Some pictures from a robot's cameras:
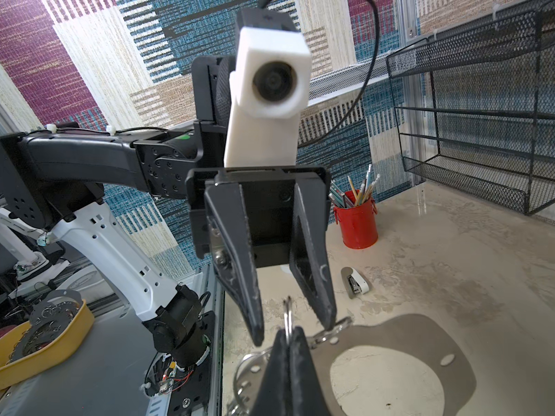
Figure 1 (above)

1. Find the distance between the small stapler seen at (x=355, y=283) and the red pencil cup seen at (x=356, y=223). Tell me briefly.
Best guess: 14.2 centimetres.
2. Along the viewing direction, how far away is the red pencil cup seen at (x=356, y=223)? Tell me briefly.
Somewhere near 56.2 centimetres.
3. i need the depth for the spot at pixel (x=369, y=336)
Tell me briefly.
It's roughly 39.8 centimetres from the lens.
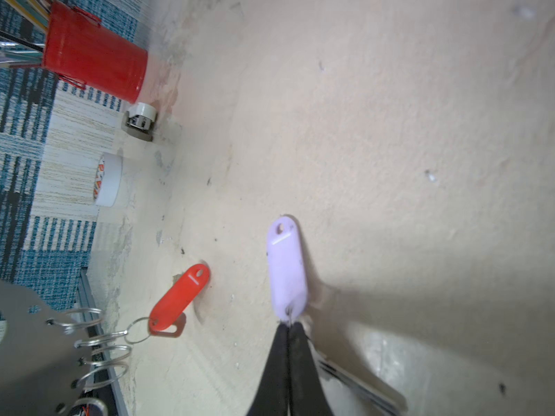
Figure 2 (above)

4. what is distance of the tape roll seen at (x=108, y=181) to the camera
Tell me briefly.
Looks like 41.5 centimetres.
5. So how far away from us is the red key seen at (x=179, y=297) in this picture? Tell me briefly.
16.9 centimetres or so.
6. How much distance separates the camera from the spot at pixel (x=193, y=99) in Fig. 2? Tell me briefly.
Maybe 24.2 centimetres.
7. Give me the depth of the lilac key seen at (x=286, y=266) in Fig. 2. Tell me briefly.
Depth: 11.9 centimetres.
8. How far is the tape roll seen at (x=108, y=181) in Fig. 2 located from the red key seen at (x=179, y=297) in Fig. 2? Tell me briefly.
Roughly 34.5 centimetres.
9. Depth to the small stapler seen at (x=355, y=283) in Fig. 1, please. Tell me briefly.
Its depth is about 47.9 centimetres.
